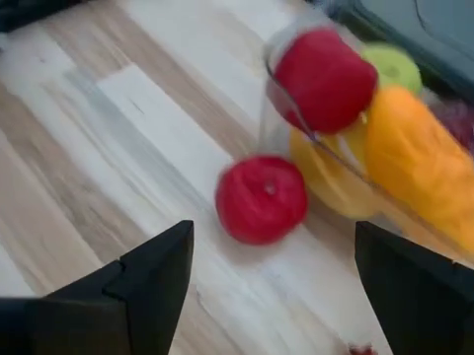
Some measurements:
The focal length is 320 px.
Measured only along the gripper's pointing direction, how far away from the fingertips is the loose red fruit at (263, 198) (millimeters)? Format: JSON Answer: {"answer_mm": 96}
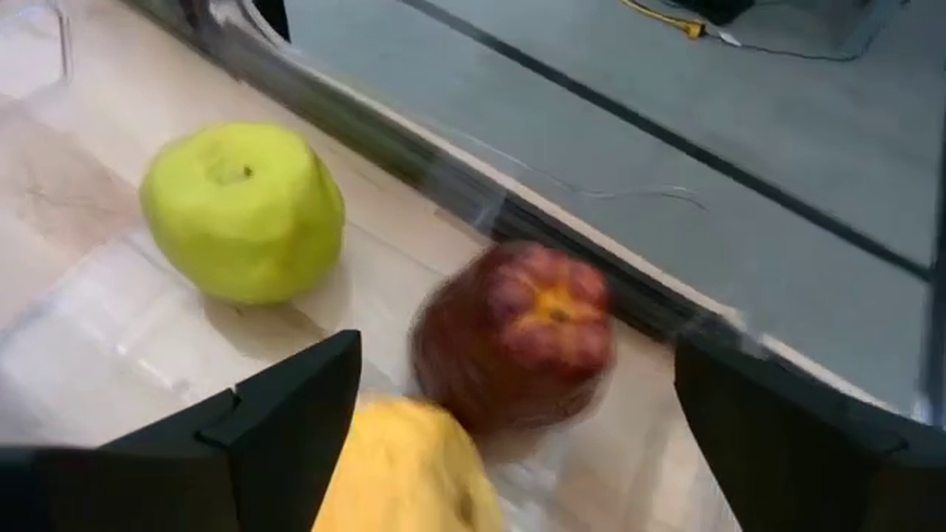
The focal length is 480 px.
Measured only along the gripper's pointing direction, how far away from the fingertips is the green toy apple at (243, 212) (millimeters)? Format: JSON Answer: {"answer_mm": 73}
